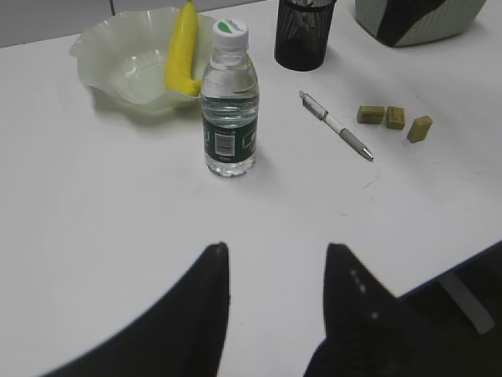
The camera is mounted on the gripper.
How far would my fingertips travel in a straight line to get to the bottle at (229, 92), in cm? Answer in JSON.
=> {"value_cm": 28.5}
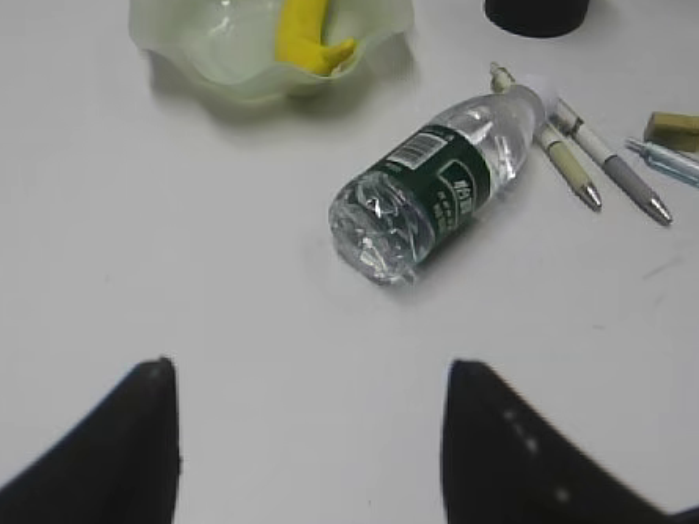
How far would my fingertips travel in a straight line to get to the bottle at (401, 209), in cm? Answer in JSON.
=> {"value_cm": 29.6}
